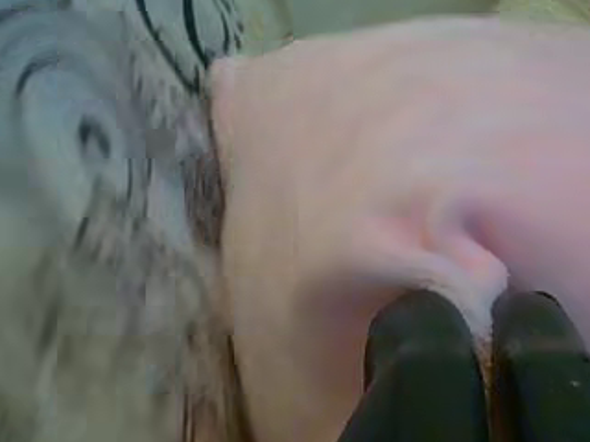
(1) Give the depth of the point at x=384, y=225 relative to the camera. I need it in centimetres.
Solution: 10.9 cm
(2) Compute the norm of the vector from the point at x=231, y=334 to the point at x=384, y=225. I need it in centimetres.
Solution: 7.0 cm
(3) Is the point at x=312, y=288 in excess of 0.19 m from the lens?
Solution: no
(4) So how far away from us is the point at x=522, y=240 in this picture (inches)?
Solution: 4.1 in
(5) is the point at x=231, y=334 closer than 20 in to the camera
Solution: yes
